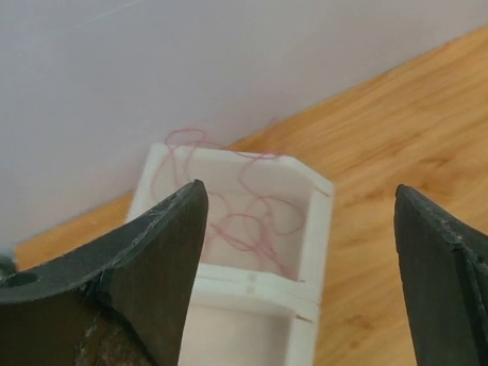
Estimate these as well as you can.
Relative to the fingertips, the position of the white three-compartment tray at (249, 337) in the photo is lower.
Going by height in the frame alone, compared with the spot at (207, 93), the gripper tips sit lower.
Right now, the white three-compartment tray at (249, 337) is 13.0 in from the gripper tips.
